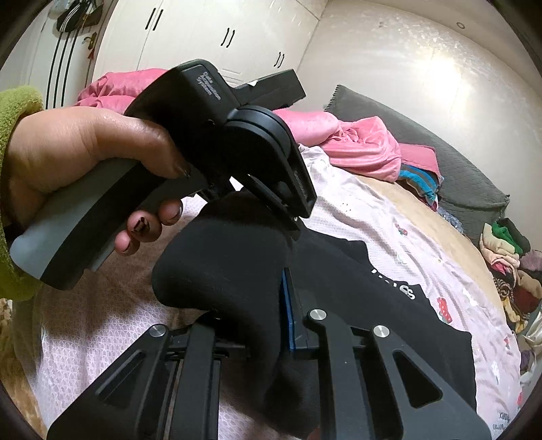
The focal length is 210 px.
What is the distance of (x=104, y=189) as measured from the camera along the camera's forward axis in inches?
2.71

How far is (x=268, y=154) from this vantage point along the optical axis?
0.093 metres

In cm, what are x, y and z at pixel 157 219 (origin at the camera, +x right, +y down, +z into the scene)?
(-5.6, -0.2, 9.4)

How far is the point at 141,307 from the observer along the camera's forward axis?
12.3 centimetres

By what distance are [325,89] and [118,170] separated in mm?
2682

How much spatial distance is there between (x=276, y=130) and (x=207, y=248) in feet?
0.205

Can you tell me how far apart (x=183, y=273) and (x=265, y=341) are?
42 millimetres

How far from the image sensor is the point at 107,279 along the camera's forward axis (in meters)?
0.124

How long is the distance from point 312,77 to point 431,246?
255.6cm

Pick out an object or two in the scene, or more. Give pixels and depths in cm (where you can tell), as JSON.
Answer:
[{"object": "dark grey blanket", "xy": [443, 169], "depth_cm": 132.3}, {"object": "handle", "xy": [61, 230]}, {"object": "bright pink blanket", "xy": [365, 149], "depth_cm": 91.0}]

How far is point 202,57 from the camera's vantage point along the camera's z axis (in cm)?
139.7

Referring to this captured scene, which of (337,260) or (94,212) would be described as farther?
(337,260)

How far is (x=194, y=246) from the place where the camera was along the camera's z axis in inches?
3.46

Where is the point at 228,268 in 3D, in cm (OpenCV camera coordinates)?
(-1.7, 1.9, 8.5)

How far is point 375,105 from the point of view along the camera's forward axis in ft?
5.442

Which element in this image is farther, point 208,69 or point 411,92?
point 411,92

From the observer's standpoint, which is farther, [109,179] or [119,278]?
[119,278]

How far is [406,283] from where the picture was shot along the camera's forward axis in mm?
247
